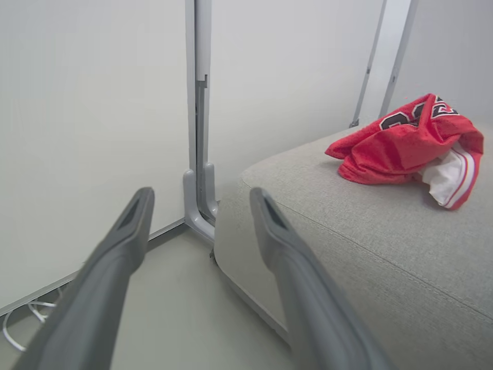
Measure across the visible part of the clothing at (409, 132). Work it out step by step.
Physical size ≈ 13.1 cm
Endpoints: (395, 182), (419, 98)
Size in the image = √((419 - 395)² + (182 - 98)²) = 87 px
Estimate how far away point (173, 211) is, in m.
0.767
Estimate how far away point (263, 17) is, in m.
0.709
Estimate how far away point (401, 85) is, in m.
1.151
